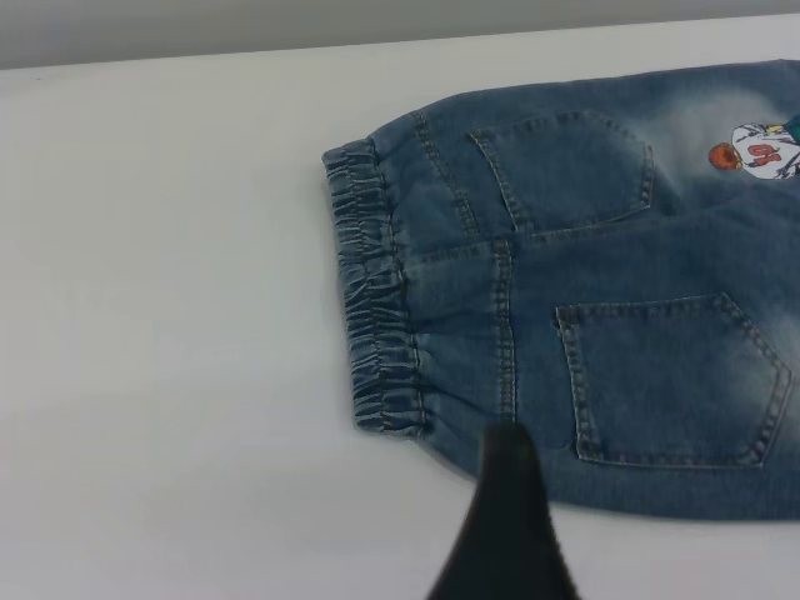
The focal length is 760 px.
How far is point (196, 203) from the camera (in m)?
0.59
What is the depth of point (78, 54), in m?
0.71
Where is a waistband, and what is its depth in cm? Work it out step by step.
Position in the image: (375, 300)
Edges: (343, 293), (405, 285)
Size in pixels = sqrt((405 - 343)^2 + (293 - 285)^2) = 63 px
Real size ≈ 4.3 cm
Distance = focal length * real size / size in pixels = 760 * 4.3 / 63 = 51.9 cm
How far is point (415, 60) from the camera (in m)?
0.70
